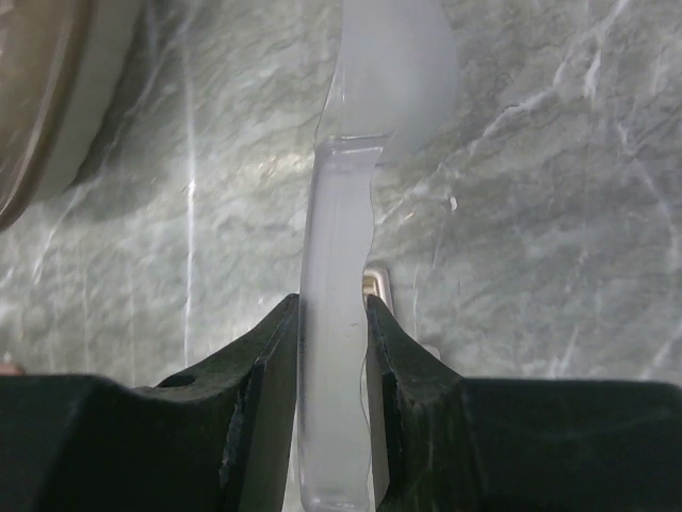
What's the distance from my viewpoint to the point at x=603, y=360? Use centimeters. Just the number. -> 23.9
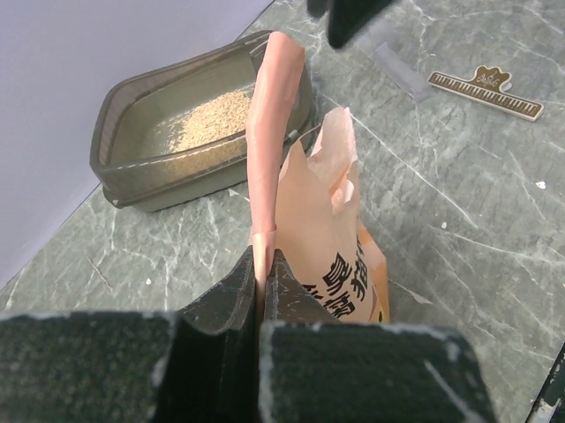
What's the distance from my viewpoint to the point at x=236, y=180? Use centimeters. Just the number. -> 51.0
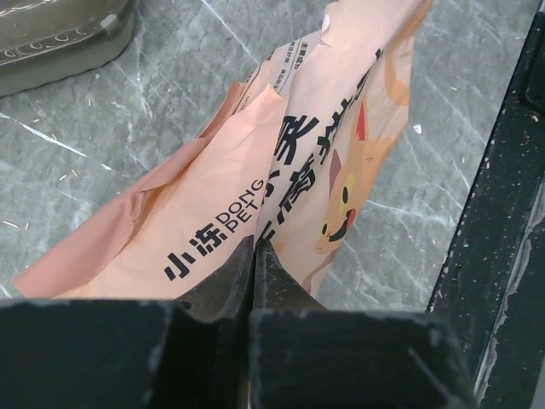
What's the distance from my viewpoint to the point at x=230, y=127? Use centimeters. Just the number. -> 18.8
